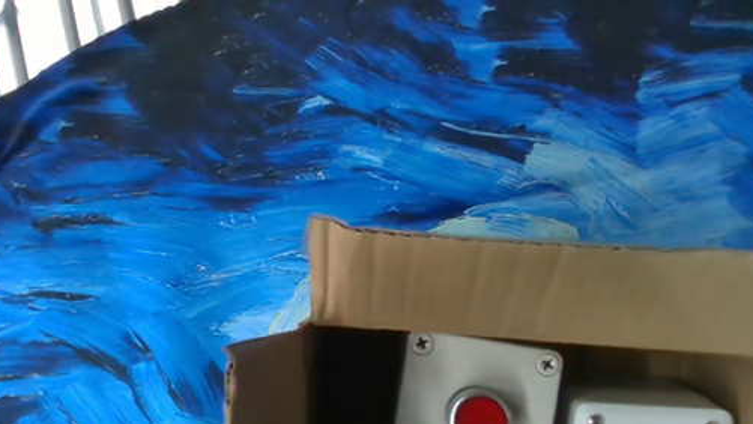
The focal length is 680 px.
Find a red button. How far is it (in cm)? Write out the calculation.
Pixel: (481, 421)
Edge pixels: (454, 422), (508, 422)
Size in the image = 508 - 454 = 54 px
True size ≈ 2.4 cm
Distance from the camera = focal length * true size / size in the image = 680 * 2.4 / 54 = 30.2 cm
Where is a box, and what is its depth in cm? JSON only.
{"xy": [645, 313], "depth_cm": 25.3}
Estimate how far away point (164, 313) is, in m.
0.432
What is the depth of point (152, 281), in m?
0.434
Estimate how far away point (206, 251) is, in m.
0.431
